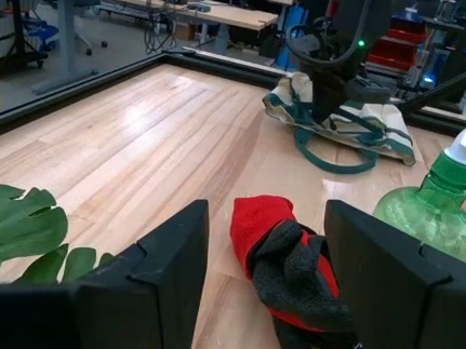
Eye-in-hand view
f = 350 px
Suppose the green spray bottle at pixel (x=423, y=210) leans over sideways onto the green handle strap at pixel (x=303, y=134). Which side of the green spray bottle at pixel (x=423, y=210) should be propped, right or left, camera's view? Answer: Left
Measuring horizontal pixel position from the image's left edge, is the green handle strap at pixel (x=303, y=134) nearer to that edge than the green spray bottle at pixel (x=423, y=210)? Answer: Yes
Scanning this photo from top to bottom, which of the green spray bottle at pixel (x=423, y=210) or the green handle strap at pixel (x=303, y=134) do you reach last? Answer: The green spray bottle
